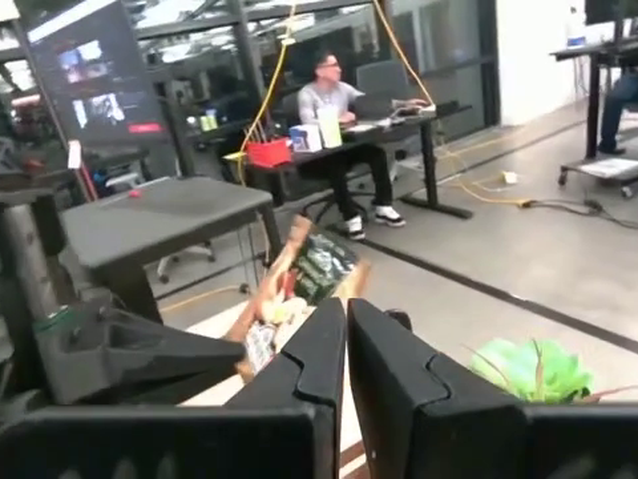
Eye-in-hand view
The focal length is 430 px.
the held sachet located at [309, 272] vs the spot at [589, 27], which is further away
spot at [589, 27]
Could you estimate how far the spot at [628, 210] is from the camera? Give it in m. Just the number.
2.74
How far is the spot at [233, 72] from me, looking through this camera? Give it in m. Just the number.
3.51
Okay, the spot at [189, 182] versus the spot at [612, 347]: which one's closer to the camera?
spot at [189, 182]
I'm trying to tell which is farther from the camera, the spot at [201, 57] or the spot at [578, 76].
spot at [578, 76]
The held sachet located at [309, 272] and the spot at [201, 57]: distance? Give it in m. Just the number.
3.60
